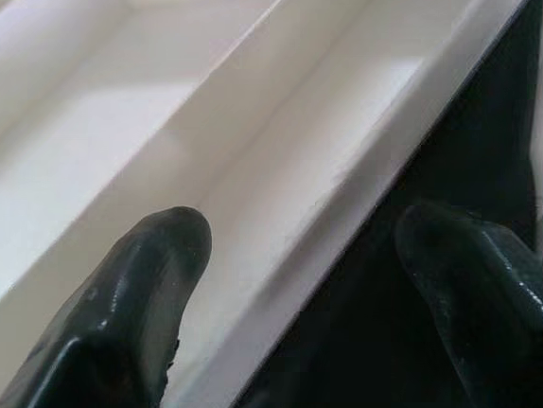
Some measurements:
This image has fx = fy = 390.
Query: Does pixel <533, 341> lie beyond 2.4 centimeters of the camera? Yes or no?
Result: Yes
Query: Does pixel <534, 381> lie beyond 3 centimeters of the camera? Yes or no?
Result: Yes
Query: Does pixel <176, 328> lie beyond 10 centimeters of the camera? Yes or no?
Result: No
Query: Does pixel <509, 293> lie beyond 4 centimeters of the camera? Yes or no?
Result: Yes
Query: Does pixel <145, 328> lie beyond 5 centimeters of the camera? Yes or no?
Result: Yes
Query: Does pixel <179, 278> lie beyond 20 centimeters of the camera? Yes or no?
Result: No
